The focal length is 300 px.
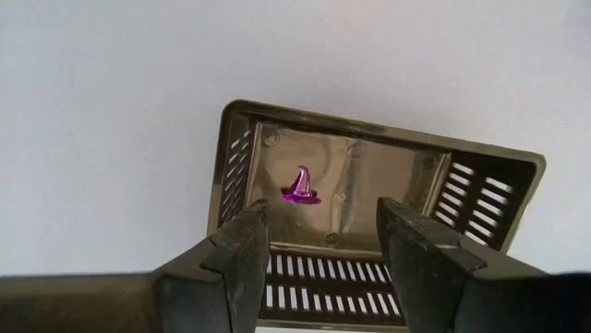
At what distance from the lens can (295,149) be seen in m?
0.177

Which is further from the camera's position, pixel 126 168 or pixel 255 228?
pixel 126 168

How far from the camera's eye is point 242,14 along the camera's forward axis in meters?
0.157

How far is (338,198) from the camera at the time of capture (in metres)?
0.190

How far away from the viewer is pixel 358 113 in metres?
0.180

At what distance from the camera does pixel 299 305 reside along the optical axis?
0.536 feet

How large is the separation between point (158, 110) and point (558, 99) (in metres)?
0.247

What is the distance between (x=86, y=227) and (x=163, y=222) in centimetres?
4.6

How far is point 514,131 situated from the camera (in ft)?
0.638

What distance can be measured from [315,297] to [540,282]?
0.142 metres

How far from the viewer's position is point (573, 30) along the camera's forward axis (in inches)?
7.08

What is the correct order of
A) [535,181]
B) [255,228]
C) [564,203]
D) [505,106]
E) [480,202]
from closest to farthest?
1. [255,228]
2. [535,181]
3. [480,202]
4. [505,106]
5. [564,203]

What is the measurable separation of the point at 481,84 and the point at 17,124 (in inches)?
10.49

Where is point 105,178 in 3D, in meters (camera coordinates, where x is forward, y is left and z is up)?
(0.173, 0.110, -0.006)

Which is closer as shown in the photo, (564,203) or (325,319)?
(325,319)

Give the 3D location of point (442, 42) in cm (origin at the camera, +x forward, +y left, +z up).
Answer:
(17.3, -8.6, 7.3)

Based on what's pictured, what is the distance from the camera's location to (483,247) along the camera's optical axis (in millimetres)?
69
